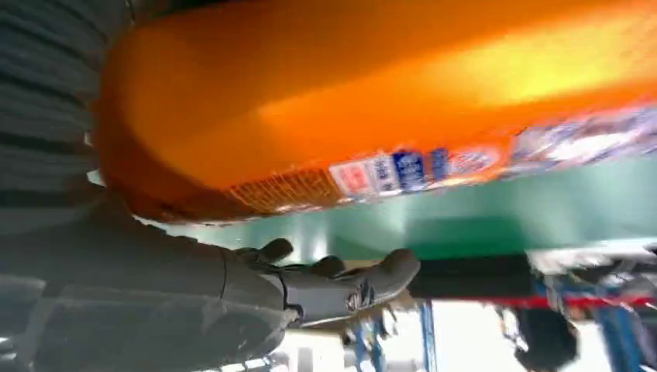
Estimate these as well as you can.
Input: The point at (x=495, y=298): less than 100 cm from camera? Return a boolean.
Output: True
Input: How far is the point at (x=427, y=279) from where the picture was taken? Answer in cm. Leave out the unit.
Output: 72.7
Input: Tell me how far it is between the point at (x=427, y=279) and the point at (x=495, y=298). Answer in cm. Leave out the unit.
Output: 14.0
